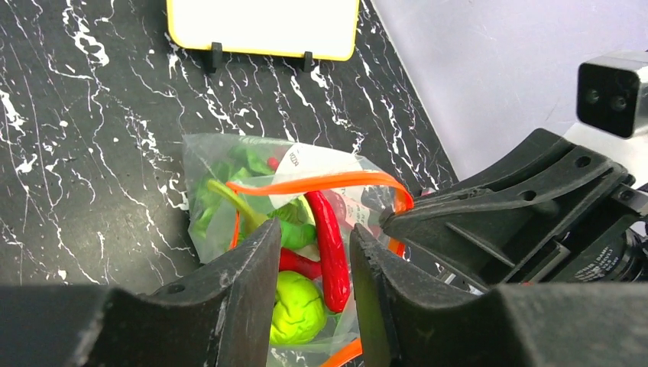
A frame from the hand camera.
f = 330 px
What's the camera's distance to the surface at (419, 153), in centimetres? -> 66
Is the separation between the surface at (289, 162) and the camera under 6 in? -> nope
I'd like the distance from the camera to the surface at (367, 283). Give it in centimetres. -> 9
